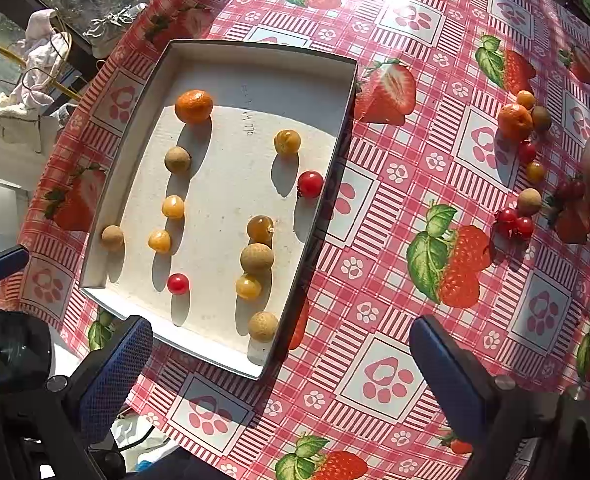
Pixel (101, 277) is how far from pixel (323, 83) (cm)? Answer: 31.1 cm.
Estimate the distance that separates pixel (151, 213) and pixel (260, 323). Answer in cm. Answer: 15.7 cm.
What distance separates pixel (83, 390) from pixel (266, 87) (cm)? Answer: 29.2 cm.
